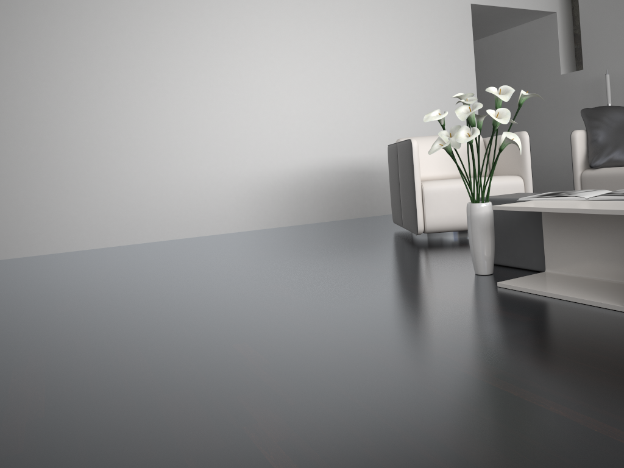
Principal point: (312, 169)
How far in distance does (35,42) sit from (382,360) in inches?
152

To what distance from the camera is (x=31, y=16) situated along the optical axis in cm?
411

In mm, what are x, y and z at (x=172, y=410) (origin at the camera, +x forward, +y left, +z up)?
(1165, 304, -523)

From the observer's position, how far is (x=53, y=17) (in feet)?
13.7

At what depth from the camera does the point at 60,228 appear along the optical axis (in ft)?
13.6

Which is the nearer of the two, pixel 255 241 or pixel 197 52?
pixel 255 241

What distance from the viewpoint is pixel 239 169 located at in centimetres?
480

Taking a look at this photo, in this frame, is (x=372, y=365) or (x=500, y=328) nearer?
(x=372, y=365)

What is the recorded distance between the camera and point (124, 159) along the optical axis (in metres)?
4.37

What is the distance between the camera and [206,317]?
1921 millimetres

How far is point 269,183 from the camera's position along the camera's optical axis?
4.92 metres

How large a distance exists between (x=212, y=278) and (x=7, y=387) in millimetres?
1318

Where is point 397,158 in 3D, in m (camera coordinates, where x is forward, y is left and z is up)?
(3.83, -0.61, 0.08)

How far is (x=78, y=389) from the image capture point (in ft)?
4.35

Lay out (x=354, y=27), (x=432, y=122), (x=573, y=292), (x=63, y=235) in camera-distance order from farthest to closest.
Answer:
(x=432, y=122)
(x=354, y=27)
(x=63, y=235)
(x=573, y=292)

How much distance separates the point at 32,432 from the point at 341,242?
2642mm

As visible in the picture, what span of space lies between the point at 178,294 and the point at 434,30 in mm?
4472

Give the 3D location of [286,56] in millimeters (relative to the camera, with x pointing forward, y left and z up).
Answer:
(5039, 243, 1064)

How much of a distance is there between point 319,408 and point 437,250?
2.03 m

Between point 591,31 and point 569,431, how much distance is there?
637 centimetres

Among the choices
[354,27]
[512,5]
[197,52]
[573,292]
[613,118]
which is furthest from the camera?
[512,5]

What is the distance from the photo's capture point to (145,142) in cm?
445

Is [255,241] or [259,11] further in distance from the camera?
[259,11]
